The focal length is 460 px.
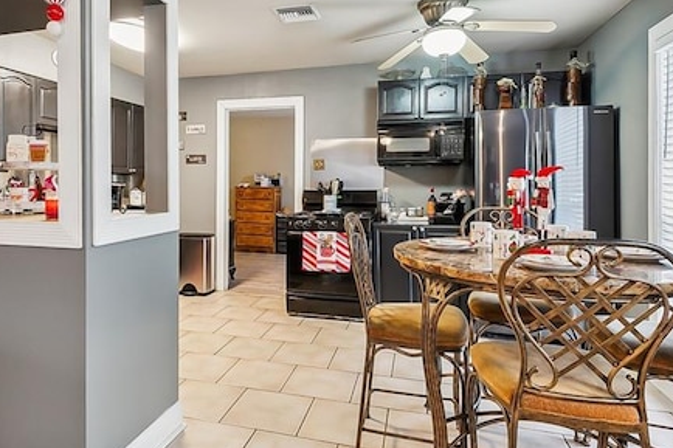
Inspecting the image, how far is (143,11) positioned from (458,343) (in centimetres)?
206

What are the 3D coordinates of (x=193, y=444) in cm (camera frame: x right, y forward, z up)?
(-68, 218, -103)

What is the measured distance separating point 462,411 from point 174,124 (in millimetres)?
1783

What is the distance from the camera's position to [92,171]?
1.60 meters

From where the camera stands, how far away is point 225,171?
5.18 metres

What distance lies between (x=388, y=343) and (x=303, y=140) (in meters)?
3.24

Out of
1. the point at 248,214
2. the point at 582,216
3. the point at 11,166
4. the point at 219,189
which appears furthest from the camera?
the point at 248,214

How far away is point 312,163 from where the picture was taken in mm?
4990

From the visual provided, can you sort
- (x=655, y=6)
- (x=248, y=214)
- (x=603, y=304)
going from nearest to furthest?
(x=603, y=304) → (x=655, y=6) → (x=248, y=214)

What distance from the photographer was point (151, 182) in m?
2.12

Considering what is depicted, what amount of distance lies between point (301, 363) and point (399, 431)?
0.97m

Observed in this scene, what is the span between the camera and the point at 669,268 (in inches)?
74.8

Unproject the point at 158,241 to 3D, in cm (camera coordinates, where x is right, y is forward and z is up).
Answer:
(-83, 208, -8)

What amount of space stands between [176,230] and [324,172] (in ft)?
9.48

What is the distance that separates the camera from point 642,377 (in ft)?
4.97

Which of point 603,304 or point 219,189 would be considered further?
point 219,189

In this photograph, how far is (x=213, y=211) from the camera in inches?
205

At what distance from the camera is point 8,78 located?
119 inches

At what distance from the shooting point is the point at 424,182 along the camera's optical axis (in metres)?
4.86

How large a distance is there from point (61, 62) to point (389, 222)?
319 cm

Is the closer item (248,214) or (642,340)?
(642,340)

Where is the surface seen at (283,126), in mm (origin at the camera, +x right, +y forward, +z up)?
(-1065, 8845, 1913)
